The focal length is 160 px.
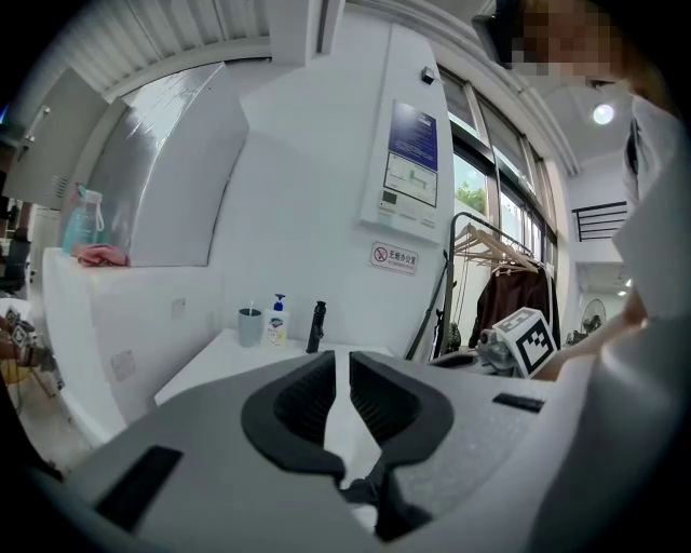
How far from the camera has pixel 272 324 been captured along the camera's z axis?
515mm

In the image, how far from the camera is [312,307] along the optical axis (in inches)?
26.51

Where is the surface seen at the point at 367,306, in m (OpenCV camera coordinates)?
(0.110, 0.150, 0.724)

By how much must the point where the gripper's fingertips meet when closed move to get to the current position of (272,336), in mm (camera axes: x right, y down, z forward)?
(-252, 166, 407)

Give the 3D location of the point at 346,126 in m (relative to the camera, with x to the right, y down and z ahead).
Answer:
(0.014, -0.757, 0.673)

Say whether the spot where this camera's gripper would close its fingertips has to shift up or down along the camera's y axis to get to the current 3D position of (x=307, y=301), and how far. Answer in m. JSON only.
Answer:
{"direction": "down", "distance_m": 0.067}

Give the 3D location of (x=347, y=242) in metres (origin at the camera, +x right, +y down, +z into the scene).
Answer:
(0.016, -0.134, 0.696)

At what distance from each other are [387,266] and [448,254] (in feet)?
1.083

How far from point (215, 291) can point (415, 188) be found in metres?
0.997

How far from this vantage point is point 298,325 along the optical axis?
66.2 cm

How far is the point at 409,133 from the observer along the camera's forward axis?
2.311 ft

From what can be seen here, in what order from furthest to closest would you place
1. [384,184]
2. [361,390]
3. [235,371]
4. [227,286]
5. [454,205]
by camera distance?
[454,205]
[384,184]
[227,286]
[235,371]
[361,390]

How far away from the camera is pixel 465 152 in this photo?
1.228 m

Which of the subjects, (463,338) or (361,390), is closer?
(361,390)

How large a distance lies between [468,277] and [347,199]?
115.7cm

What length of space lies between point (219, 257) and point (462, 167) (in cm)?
216.9

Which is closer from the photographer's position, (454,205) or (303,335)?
(303,335)

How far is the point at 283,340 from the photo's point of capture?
54.0 centimetres

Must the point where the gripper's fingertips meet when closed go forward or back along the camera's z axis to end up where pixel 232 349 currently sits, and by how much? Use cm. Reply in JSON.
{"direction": "forward", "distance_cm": 33.8}

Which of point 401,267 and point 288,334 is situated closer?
point 288,334

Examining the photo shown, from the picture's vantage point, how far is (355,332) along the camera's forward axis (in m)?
0.715

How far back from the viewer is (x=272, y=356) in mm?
482

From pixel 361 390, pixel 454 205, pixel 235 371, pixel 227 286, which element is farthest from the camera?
pixel 454 205

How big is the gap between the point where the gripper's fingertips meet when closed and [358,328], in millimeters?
644

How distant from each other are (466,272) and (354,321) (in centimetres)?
106.6

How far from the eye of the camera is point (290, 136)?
24.53 inches

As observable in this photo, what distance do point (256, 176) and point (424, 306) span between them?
102.1 centimetres
